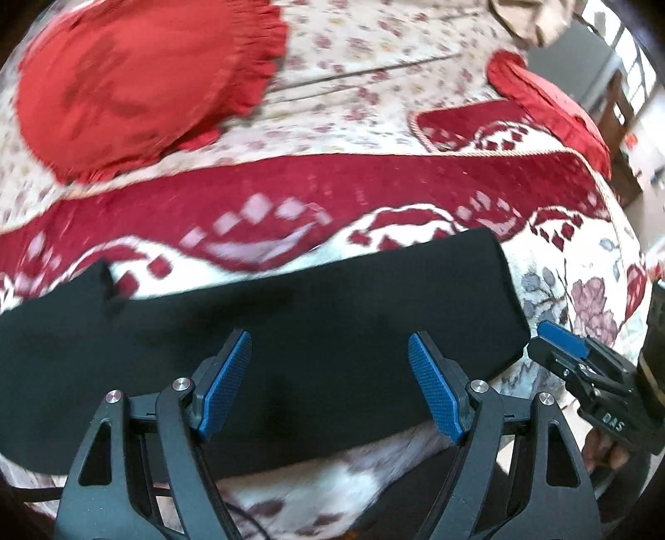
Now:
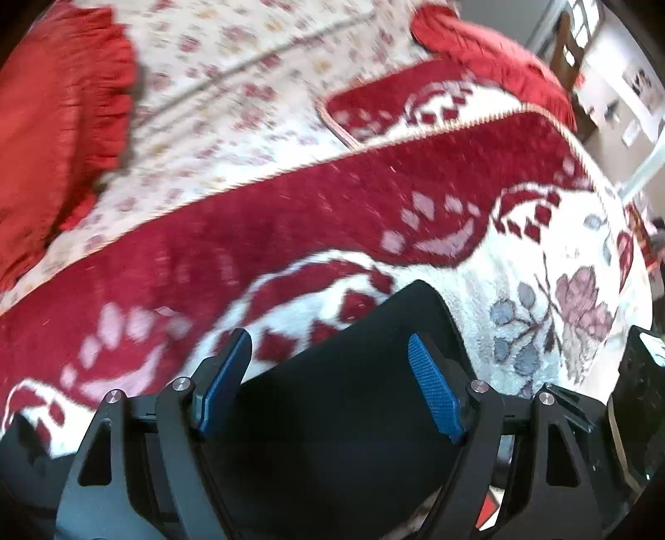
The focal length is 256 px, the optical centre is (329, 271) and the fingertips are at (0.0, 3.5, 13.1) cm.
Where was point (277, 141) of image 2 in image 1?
[378, 136]
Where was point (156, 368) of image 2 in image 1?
[299, 239]
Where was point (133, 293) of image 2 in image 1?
[282, 191]
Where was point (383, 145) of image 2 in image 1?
[459, 155]
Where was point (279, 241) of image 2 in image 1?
[393, 191]
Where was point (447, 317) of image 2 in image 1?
[502, 257]
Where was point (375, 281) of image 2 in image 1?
[454, 228]
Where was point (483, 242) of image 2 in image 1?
[521, 233]
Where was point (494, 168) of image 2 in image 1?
[535, 190]
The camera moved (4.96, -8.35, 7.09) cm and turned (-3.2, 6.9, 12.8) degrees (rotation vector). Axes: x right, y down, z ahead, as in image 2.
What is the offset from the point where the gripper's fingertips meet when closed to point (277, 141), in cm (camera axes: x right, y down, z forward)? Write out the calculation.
In image 1: (378, 136)
Lens distortion: too large to triangulate
Estimated depth ≈ 28.9 cm
Right of the camera ≈ -6.6 cm
Down from the camera ≈ -16.5 cm
From the fingertips = (right, down, depth) − fingertips = (-6.6, -16.5, 28.9) − (0.0, 3.5, 13.1) = (-6.6, -20.0, 15.8) cm
Between the fingers? no
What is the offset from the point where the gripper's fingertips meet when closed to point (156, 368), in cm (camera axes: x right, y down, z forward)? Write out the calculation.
In image 1: (299, 239)
Lens distortion: too large to triangulate
Estimated depth ≈ 11.5 cm
Right of the camera ≈ -9.9 cm
Down from the camera ≈ 5.5 cm
From the fingertips = (right, down, depth) − fingertips = (-9.9, 5.5, 11.5) − (0.0, 3.5, 13.1) = (-9.9, 2.0, -1.6) cm
Between the fingers? no
